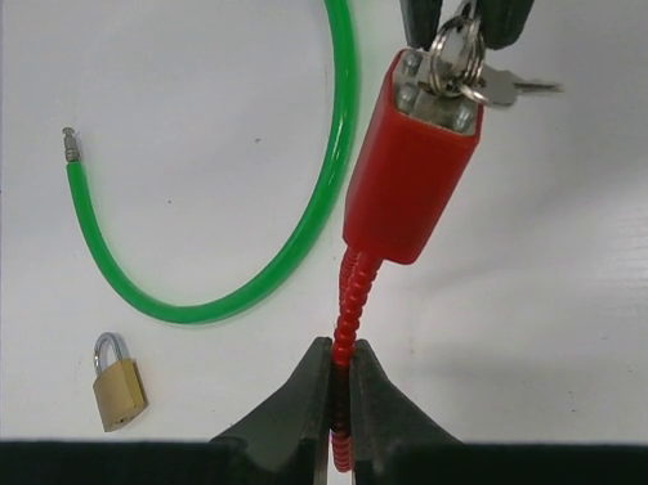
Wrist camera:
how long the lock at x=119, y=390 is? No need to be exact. About 75 mm.
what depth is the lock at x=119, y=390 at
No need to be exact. About 368 mm.
